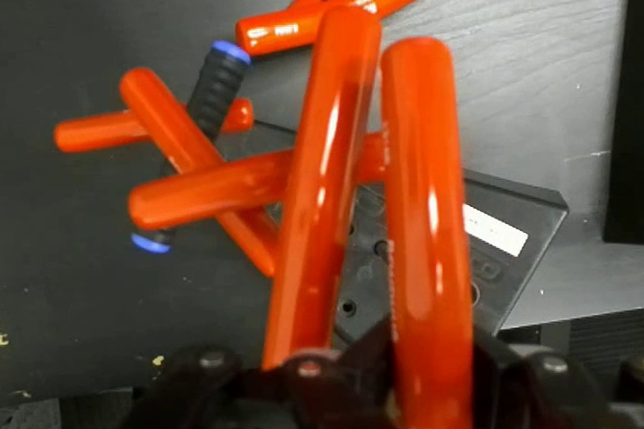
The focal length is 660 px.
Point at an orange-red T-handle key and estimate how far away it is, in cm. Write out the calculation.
Location: (430, 281)
Opposite edges: (389, 262), (468, 257)
Span in pixels = √((468 - 389)² + (262 - 257)²) = 79 px
Actual span ≈ 1.7 cm
Depth = focal length × actual span / span in pixels = 660 × 1.7 / 79 = 14.2 cm
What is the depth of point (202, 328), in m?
0.443
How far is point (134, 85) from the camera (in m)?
0.227
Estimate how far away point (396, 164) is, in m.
0.147
